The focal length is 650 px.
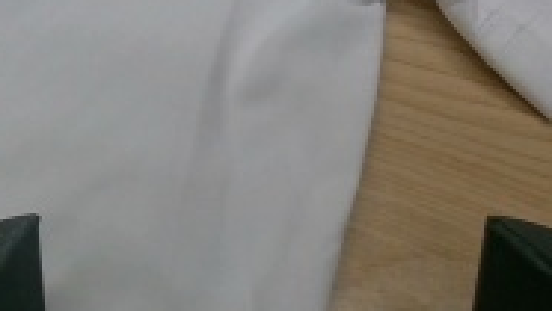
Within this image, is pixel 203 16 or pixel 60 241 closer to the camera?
pixel 60 241

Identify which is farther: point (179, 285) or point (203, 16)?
point (203, 16)

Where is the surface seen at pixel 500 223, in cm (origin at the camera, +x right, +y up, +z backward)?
(3.0, -0.9, -9.0)

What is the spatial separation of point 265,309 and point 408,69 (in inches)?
2.59

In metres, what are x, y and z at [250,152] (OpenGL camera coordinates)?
(-0.005, 0.000, -0.129)

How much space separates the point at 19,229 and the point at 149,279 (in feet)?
0.11

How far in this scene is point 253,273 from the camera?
0.375 feet

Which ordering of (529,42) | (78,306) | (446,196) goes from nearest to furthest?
1. (78,306)
2. (446,196)
3. (529,42)

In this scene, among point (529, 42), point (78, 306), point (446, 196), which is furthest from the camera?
point (529, 42)

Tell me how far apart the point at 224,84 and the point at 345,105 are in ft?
0.09

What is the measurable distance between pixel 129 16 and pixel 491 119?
0.267 feet

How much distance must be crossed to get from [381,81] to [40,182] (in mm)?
75

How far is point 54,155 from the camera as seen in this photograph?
121mm

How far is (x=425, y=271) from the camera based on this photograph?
4.75 inches

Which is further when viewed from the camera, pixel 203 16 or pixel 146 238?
pixel 203 16

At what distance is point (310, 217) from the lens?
12.3 centimetres

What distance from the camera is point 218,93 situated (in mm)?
136

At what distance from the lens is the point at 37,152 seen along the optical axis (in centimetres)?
12.1

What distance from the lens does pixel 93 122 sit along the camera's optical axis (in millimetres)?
127

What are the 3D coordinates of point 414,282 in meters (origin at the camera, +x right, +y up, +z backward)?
(0.025, -0.023, -0.119)

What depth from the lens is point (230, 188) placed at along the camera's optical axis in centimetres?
12.4

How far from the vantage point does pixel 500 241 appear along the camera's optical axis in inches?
3.44
